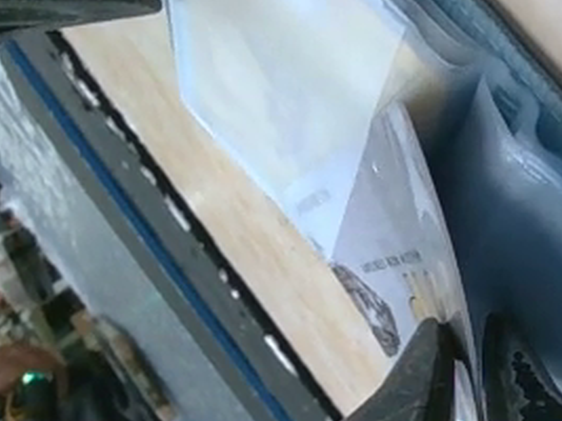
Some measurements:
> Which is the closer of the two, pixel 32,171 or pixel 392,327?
pixel 392,327
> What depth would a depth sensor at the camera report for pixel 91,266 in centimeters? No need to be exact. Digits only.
66
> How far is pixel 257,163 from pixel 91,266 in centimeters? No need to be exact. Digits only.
48
